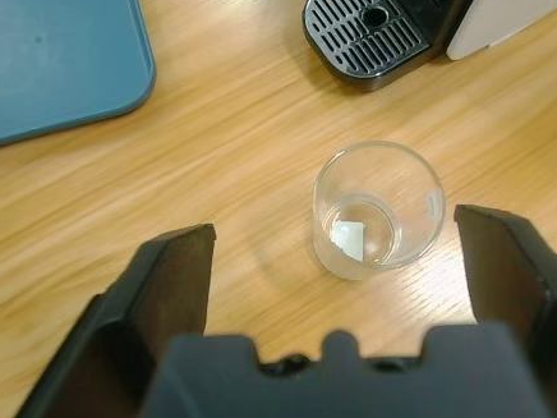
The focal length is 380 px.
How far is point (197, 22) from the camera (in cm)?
29.7
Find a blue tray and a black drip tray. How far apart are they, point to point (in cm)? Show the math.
Blue tray: pixel (32, 45), depth: about 28.0 cm
Black drip tray: pixel (359, 28), depth: about 28.4 cm
Gap in the image plane: about 24.6 cm
Depth gap = 28.4 - 28.0 = 0.4 cm
Straight-line distance = sqrt(gap in the image plane^2 + depth gap^2) = sqrt(24.6^2 + 0.4^2) = 24.6 cm
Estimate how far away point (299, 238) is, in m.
0.276
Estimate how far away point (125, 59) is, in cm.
28.5
